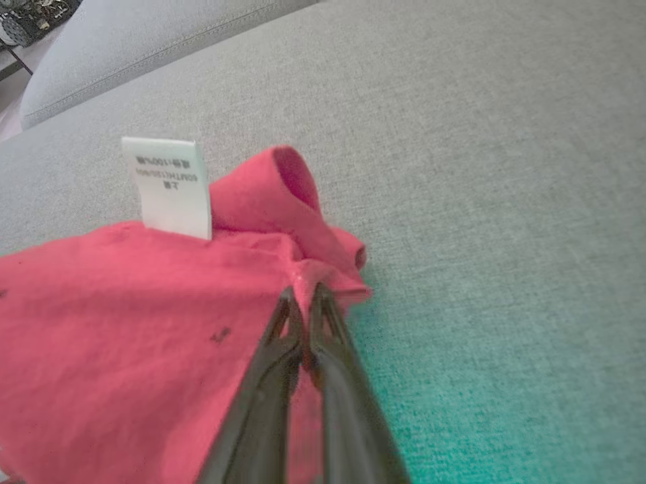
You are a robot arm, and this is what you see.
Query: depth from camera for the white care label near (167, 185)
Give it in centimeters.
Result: Approx. 10.5 cm.
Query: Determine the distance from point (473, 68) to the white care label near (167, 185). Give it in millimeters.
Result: Approx. 170 mm.
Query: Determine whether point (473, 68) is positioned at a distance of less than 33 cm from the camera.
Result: Yes.
